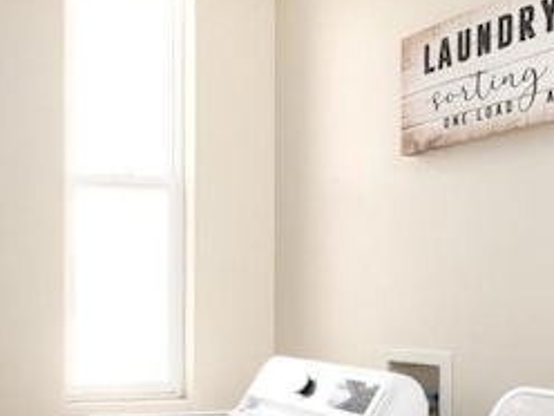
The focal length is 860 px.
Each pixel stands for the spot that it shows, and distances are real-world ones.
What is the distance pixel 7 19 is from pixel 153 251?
34.1 inches

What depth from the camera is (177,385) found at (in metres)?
2.82

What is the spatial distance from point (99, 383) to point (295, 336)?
0.66m

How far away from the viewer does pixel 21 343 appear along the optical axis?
2.54 metres

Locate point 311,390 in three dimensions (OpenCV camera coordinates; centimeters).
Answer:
(8, 44, 208)

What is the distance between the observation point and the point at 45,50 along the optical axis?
8.74ft

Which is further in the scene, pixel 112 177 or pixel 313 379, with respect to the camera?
pixel 112 177

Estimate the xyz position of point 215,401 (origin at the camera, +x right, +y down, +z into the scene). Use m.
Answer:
(-0.20, 0.64, 2.81)

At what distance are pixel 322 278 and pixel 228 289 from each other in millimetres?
357

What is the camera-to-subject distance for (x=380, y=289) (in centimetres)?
242

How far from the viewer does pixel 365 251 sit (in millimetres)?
2497

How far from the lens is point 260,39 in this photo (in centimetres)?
301

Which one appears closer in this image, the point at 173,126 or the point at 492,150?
the point at 492,150

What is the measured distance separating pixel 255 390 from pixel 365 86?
2.97 feet

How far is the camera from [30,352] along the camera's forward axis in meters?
2.55

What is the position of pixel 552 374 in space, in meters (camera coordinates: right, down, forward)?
(0.56, 0.35, 1.86)

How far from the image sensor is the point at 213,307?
2.84 metres

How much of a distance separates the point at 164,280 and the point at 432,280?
38.9 inches

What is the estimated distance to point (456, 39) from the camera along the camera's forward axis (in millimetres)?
2168

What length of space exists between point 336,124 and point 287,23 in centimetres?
48
